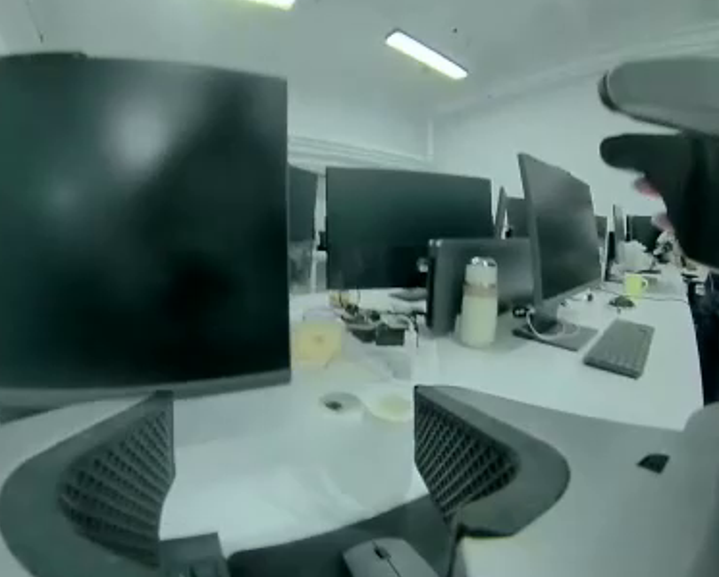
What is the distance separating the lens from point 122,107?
0.550 feet

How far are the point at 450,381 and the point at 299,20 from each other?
3562 millimetres

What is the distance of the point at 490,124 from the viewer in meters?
3.557

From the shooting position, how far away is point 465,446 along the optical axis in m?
0.073

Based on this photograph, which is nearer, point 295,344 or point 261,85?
point 261,85

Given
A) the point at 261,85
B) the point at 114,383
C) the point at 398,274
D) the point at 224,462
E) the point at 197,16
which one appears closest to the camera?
the point at 114,383

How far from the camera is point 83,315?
18.0cm

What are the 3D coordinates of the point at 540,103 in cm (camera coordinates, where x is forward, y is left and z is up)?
(303.1, -239.3, 222.5)

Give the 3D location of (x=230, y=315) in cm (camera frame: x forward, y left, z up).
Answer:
(25.3, 11.8, -2.7)

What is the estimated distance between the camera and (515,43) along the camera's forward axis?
9.259 feet

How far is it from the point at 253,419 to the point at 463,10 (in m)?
3.964

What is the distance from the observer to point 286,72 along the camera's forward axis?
2.873 meters

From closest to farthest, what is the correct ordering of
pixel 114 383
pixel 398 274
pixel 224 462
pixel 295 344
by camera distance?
1. pixel 114 383
2. pixel 224 462
3. pixel 295 344
4. pixel 398 274

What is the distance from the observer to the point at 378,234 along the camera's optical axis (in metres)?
0.861

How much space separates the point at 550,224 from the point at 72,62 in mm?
826

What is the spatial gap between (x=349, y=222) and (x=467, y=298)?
1.248 feet

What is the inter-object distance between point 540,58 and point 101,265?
4702 mm

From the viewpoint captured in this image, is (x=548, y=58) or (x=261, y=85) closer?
(x=261, y=85)

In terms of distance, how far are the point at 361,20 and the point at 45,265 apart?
370.0cm

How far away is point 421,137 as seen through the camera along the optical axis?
13.706 feet

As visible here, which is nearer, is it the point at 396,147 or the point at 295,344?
the point at 295,344

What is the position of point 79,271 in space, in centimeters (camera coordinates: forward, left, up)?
(17.3, 22.7, 0.7)

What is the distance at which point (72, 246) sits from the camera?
0.546 feet
